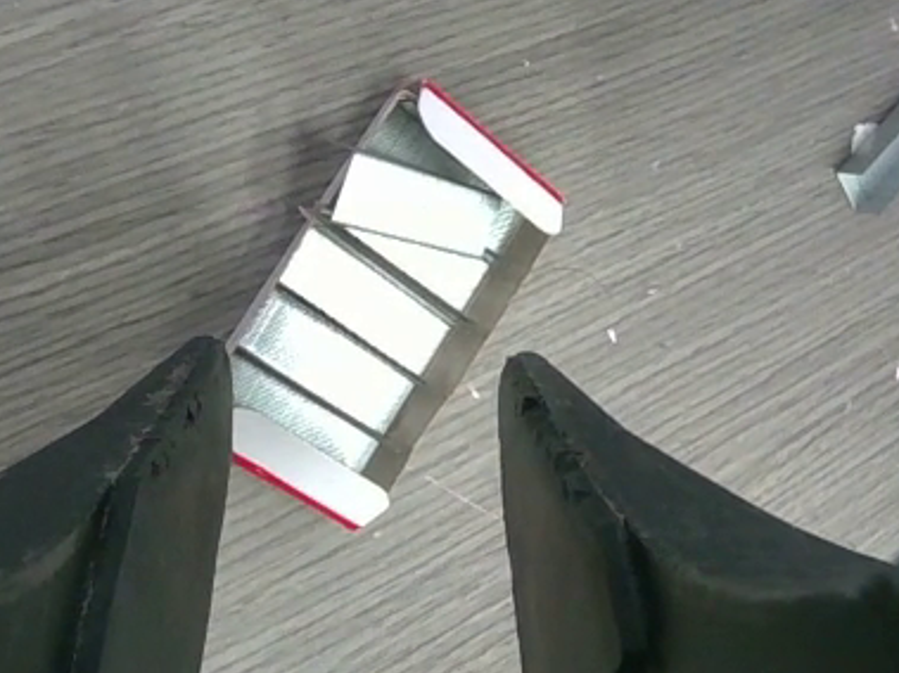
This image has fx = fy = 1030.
A ruler laid along the small white-and-red cardboard box would read about 7 cm.
